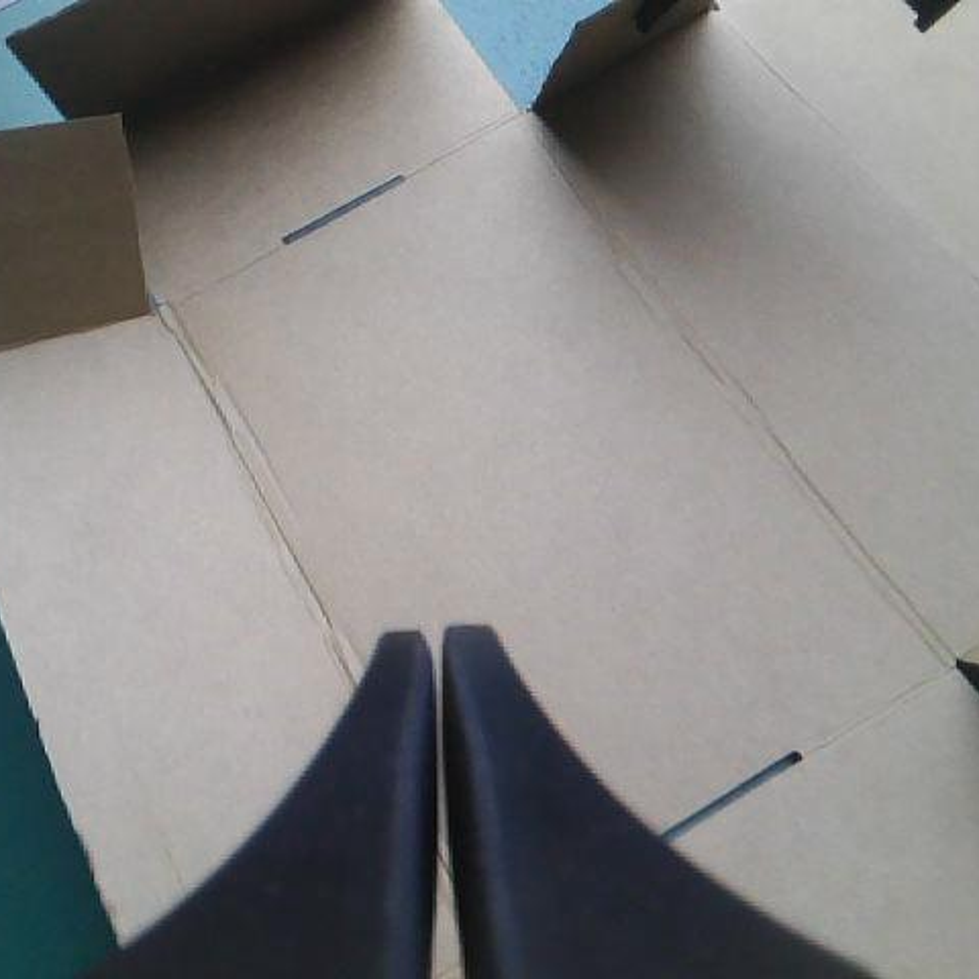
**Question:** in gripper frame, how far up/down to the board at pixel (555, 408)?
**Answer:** 6.2 centimetres down

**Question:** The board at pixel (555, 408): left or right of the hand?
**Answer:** Right

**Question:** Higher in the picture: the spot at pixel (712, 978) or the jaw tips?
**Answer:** The jaw tips

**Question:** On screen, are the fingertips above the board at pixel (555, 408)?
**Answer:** No

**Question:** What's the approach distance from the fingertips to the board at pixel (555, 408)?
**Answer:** 28.8 centimetres

